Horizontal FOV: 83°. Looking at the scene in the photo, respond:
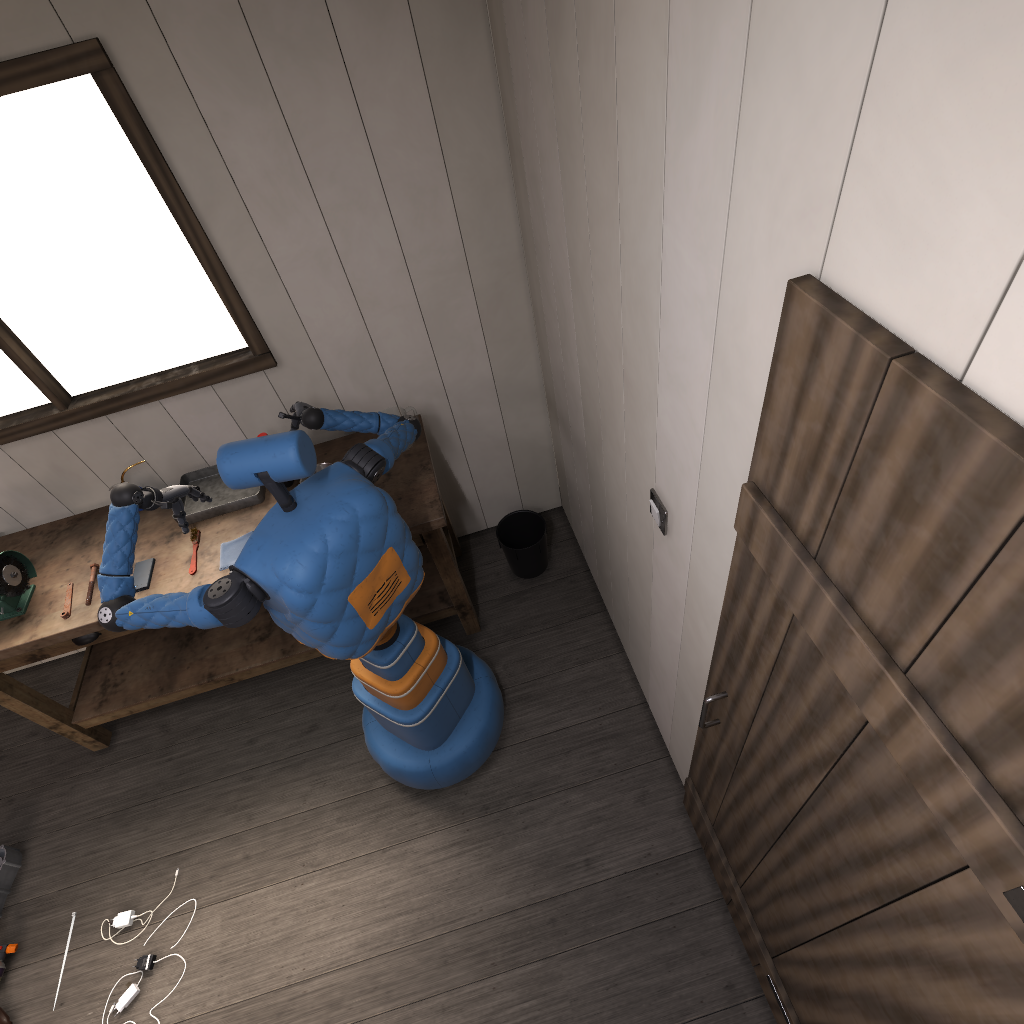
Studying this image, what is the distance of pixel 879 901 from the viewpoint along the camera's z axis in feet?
2.715

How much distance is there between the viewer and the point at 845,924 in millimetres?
1025

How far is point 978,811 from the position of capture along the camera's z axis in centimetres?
54.1

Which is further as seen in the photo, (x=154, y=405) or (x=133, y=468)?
(x=133, y=468)

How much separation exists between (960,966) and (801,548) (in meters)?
0.514

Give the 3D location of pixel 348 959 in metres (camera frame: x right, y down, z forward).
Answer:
(-0.551, 1.509, 1.948)

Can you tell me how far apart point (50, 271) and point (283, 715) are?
188.4 cm

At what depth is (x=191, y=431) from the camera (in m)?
2.272

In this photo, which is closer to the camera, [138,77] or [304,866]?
[138,77]

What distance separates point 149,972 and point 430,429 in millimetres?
2235

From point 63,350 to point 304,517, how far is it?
1329mm

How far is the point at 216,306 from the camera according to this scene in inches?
79.99

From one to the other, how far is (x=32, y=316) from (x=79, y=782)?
195.7 cm

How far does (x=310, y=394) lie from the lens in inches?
89.95

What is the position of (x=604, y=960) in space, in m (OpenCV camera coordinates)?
(0.294, 1.425, 1.835)

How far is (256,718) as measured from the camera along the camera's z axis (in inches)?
102.02

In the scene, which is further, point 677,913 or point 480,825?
point 480,825

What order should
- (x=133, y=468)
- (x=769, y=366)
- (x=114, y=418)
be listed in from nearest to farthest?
(x=769, y=366), (x=114, y=418), (x=133, y=468)

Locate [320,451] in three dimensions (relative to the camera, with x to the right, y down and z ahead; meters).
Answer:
(-0.792, -0.250, 2.388)

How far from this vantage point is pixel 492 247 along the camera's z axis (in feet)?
6.732

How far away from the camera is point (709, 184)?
0.760 meters

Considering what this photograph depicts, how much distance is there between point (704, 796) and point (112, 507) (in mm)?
1821

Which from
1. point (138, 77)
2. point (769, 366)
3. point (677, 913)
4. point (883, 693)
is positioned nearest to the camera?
point (883, 693)
